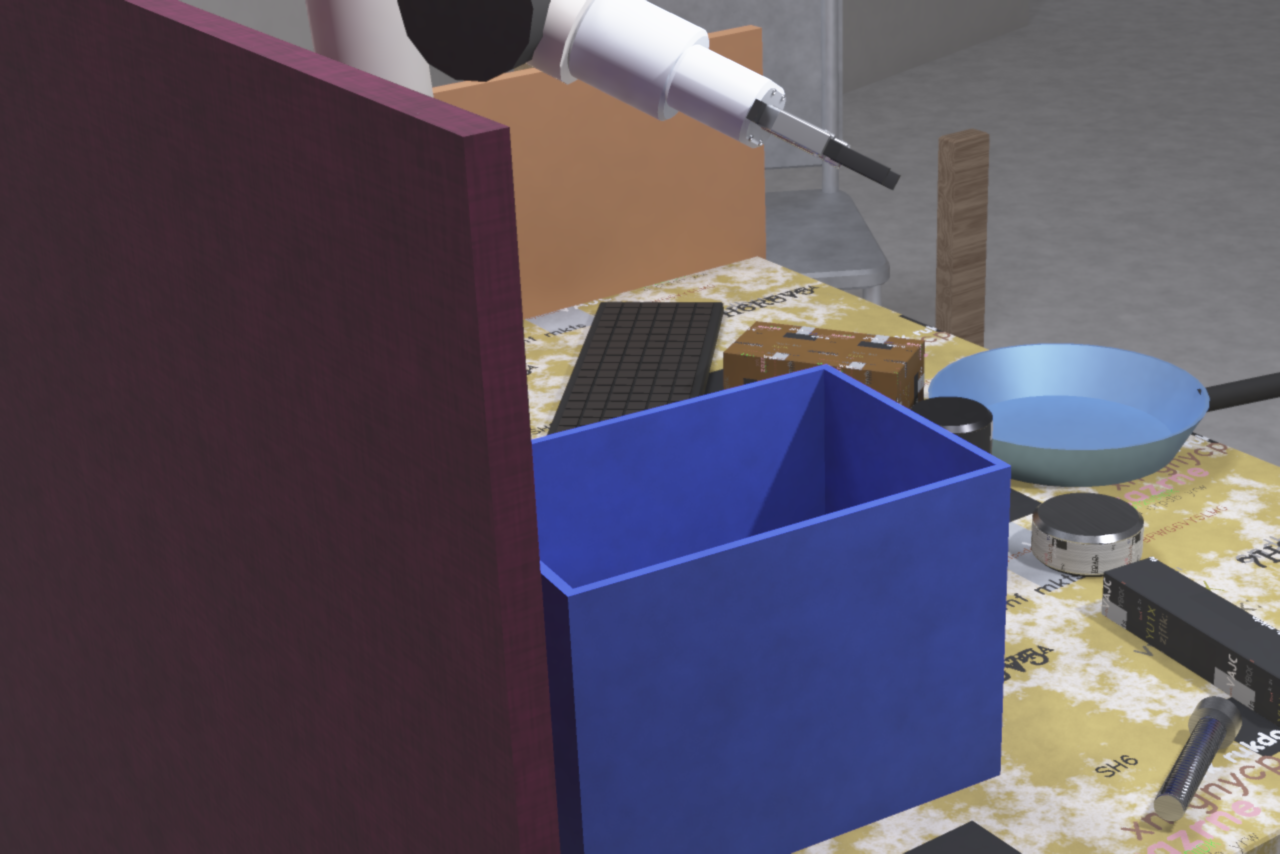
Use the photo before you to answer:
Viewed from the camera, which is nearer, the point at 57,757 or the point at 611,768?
the point at 611,768

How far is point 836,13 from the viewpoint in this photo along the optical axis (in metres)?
3.19

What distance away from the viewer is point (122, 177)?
1.08m

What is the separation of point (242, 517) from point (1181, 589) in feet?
2.34

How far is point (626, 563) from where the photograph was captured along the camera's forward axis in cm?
134.9

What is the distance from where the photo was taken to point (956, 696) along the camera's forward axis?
49.80 inches

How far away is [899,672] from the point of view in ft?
4.05

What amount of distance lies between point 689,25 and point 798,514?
0.35m

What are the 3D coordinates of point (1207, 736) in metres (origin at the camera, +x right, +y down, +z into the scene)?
(0.364, 0.198, 1.298)

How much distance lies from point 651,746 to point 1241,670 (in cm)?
45.2

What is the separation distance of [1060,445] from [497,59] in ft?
2.14

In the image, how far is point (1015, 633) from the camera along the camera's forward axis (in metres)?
1.48

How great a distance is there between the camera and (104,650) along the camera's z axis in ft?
4.50

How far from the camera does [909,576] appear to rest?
121.1 centimetres

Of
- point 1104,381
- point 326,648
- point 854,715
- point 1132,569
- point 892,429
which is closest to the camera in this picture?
point 326,648

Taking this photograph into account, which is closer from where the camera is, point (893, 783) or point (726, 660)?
point (726, 660)

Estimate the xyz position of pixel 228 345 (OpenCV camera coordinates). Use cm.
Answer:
(-20.6, -4.1, 101.6)
